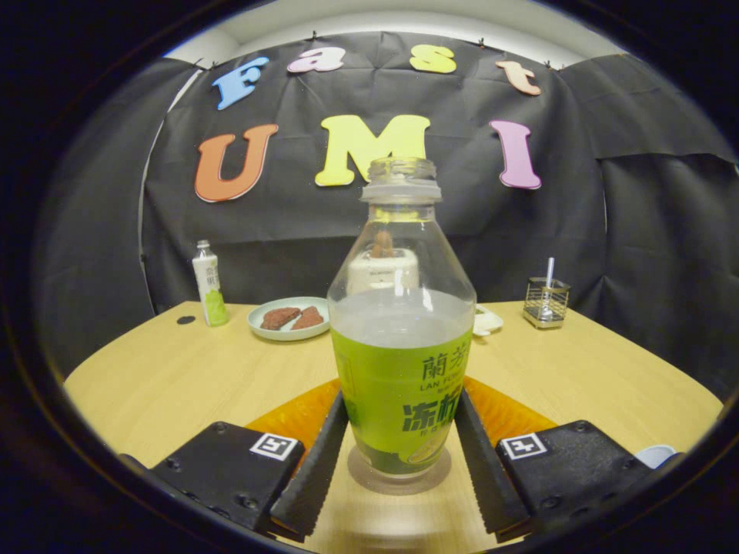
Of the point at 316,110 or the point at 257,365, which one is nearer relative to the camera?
the point at 257,365

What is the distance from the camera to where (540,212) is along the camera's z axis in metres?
0.608

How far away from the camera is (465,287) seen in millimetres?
96

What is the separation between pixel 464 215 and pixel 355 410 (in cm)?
65.0

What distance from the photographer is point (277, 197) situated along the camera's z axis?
25.55 inches

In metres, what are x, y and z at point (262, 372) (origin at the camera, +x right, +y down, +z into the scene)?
(-0.165, 0.160, 0.323)

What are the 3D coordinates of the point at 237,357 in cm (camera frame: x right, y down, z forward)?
(-23.0, 15.3, 35.9)

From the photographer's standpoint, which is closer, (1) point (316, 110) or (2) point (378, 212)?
(2) point (378, 212)

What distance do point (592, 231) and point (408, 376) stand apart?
94.1 cm

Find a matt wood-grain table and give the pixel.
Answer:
(190, 377)

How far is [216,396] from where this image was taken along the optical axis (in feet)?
0.815

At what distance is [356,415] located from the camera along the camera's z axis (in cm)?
10.7

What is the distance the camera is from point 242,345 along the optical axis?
1.316 feet

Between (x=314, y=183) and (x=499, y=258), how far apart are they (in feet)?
1.918

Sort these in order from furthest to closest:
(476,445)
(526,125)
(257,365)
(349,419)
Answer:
1. (526,125)
2. (257,365)
3. (349,419)
4. (476,445)

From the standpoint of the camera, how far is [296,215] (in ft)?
2.152

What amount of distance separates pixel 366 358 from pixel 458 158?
0.716m

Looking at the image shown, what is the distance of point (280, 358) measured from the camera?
363mm
